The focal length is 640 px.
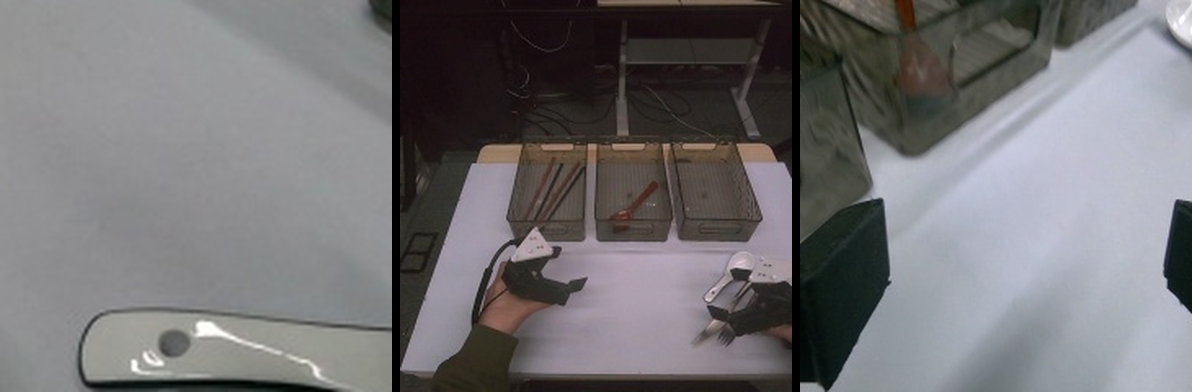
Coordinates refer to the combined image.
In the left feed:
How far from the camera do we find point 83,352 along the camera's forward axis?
0.421 ft

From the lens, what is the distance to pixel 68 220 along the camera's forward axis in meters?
0.152

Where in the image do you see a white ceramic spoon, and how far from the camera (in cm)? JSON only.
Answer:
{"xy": [244, 355], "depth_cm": 12.4}

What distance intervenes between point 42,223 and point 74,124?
1.35 inches

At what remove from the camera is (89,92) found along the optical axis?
0.180m

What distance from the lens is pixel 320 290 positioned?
0.147 metres

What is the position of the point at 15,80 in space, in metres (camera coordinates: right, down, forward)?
(-0.053, -0.034, 0.181)

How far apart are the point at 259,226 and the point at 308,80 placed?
0.055m

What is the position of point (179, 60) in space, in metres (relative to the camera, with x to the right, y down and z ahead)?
(-0.006, -0.040, 0.191)

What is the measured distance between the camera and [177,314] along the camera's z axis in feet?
0.426

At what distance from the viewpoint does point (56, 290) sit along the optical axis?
0.458 feet

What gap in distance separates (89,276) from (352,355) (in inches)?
2.24

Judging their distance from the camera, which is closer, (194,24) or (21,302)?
(21,302)

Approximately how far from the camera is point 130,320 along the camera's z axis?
13.0cm

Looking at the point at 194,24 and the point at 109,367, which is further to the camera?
the point at 194,24

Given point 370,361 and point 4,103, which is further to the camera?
point 4,103

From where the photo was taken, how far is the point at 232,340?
0.125m

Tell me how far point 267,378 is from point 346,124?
0.268 ft
